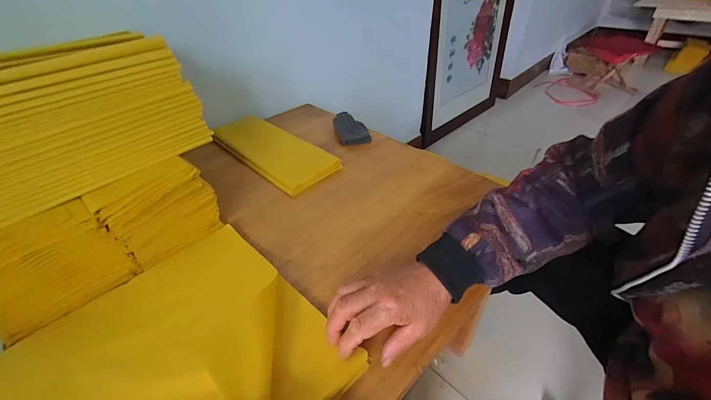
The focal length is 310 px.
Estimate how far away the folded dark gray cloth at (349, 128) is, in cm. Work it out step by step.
Edge pixels: (334, 129), (368, 130)
Real size ≈ 7.9 cm
Size in the image = √((368 - 334)² + (130 - 129)²) = 34 px
Distance from the camera = focal length × real size / size in the image = 310 × 7.9 / 34 = 72.0 cm
